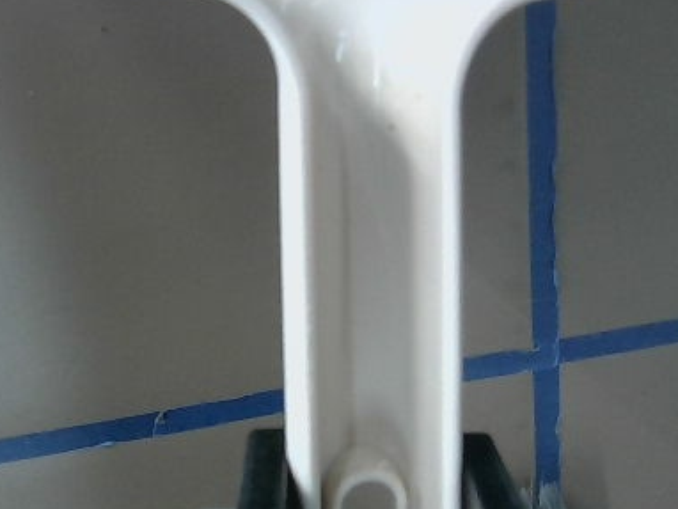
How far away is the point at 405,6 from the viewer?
0.470ft

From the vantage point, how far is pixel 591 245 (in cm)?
28.3

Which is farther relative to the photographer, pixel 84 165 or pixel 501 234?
pixel 501 234

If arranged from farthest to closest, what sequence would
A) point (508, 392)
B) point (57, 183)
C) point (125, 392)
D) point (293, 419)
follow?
1. point (508, 392)
2. point (125, 392)
3. point (57, 183)
4. point (293, 419)

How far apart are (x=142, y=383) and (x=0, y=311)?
0.051m

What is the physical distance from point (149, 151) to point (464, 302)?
0.378ft

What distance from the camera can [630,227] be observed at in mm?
283

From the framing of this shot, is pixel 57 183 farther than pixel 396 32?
Yes

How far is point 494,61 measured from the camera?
261 millimetres

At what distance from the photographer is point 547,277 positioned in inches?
11.15

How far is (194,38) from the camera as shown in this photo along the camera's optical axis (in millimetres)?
243

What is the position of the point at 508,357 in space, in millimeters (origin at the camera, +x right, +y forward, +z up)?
(59, 289, -36)

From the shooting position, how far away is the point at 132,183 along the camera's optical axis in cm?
25.2

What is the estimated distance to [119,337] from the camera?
26.5 cm

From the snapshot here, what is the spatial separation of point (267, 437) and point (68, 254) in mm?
137

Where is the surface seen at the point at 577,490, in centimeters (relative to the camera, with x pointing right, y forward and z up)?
(8.9, 30.7, -8.8)

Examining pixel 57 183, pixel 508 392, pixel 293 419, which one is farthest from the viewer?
pixel 508 392

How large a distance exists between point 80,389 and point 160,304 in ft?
0.131

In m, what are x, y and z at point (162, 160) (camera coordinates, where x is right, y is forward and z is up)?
(-0.054, 0.252, 0.029)

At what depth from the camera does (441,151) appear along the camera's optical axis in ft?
0.464

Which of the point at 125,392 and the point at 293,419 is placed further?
the point at 125,392
